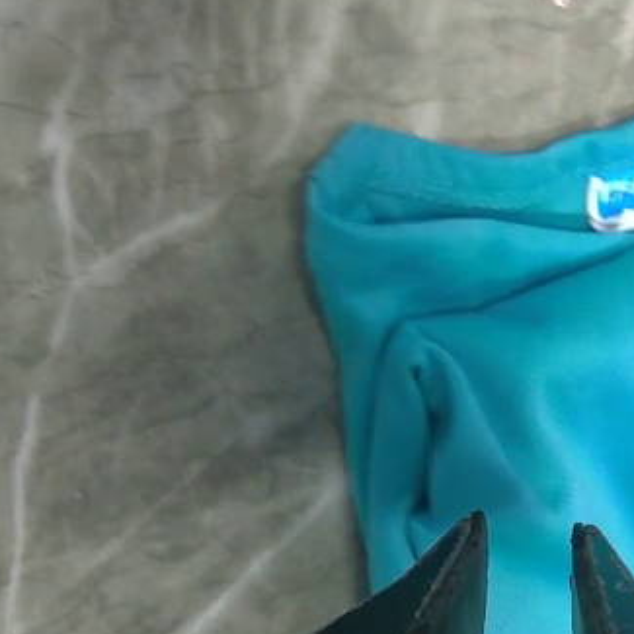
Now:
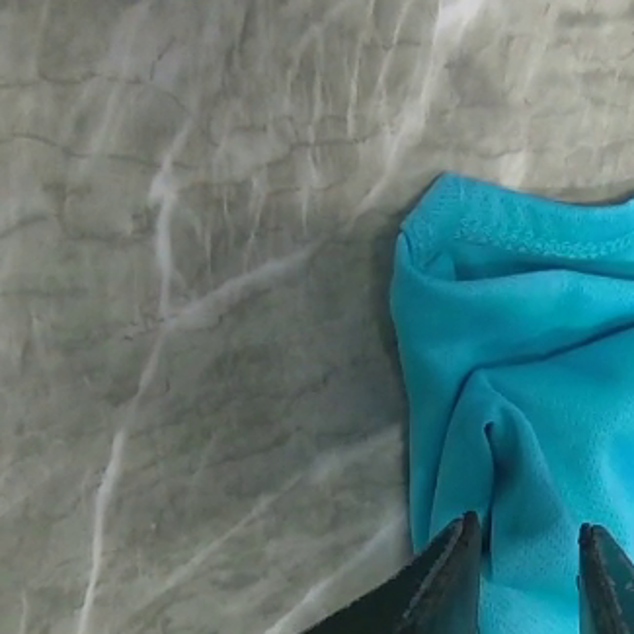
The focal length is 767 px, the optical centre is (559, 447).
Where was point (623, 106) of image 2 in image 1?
[533, 54]
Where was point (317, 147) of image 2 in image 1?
[217, 95]
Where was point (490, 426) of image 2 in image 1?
[419, 371]
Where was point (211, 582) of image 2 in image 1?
[146, 554]
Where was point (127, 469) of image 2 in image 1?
[45, 435]
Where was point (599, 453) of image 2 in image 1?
[534, 397]
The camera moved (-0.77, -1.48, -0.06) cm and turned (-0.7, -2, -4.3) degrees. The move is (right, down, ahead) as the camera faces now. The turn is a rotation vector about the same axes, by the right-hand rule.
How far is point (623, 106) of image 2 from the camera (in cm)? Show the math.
Match in image 1: (533, 54)
Lens distortion: small
Corrected for the turn = (533, 54) rotated by (0.7, 2, 4.3) degrees = (590, 42)
Disparity in y = 42 - 106 = -64 px
Pixels from centre = 42 - 447 = -405 px
Depth = (focal length * move down - pixels from centre * move ahead) / disparity = (767 * (-1.48) - (-405) * (-0.06)) / (-64) = (-1135.16 - 24.3) / (-64) = -1159.46 / (-64) = 18.1 cm
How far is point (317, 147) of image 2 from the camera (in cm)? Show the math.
Match in image 1: (217, 95)
Lens distortion: small
Corrected for the turn = (217, 95) rotated by (0.7, 2, 4.3) degrees = (274, 65)
Disparity in y = 65 - 147 = -82 px
Pixels from centre = 65 - 447 = -382 px
Depth = (focal length * move down - pixels from centre * move ahead) / disparity = (767 * (-1.48) - (-382) * (-0.06)) / (-82) = (-1135.16 - 22.92) / (-82) = -1158.08 / (-82) = 14.1 cm
